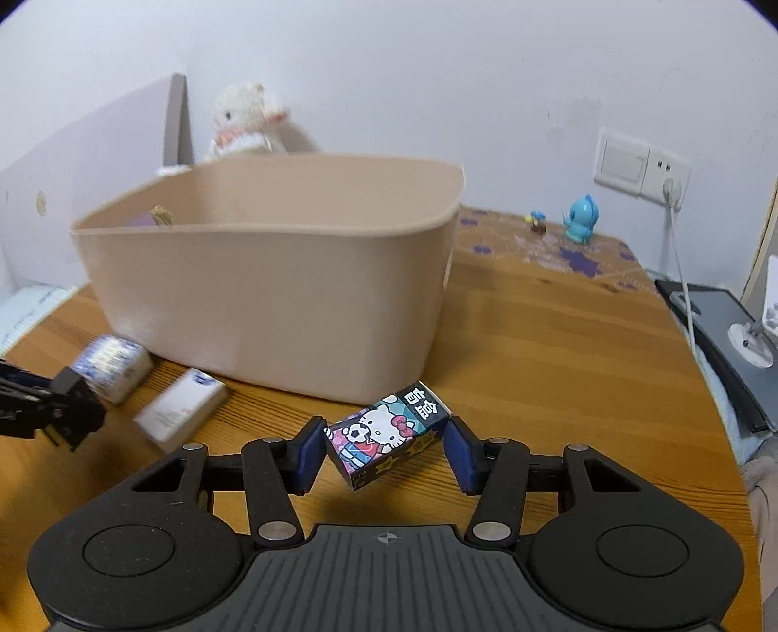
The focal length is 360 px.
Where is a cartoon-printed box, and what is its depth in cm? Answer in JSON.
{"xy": [390, 430], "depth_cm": 13.3}
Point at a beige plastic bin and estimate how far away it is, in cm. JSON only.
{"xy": [298, 272], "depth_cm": 15.2}
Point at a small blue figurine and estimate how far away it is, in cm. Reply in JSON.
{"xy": [584, 214], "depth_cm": 43.9}
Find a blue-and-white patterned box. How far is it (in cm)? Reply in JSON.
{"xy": [112, 365], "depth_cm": 21.2}
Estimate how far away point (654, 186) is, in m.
0.43
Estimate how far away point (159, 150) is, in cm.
55.2
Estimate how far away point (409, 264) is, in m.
0.15
